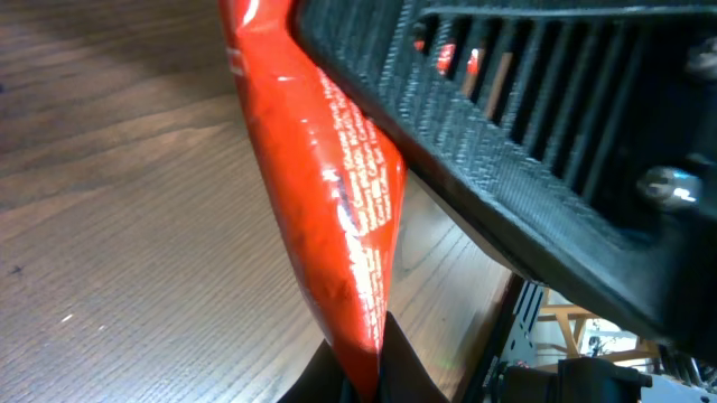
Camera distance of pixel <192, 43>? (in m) About 0.281 metres from the camera.
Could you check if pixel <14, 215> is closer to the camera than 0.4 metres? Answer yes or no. Yes.
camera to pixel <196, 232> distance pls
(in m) Estimated at 0.258 metres.
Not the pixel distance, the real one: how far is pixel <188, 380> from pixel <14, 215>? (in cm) It comes to 13.9 centimetres.
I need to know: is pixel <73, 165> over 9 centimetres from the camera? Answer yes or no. Yes.
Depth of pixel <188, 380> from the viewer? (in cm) It's about 23.7 centimetres away.
